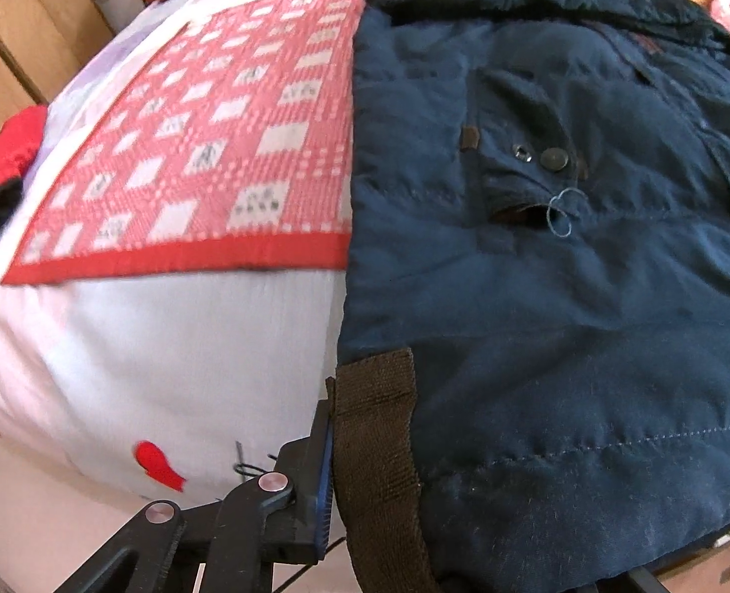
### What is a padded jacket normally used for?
It is worn to keep a person warm in cold weather.

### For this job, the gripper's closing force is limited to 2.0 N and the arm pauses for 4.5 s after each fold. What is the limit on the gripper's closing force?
The closing force is limited to 2.0 N.

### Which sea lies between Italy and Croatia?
The Adriatic Sea

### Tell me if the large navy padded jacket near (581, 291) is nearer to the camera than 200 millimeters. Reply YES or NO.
YES

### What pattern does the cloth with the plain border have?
It has a red and white checked pattern.

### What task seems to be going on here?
Handling or folding a jacket

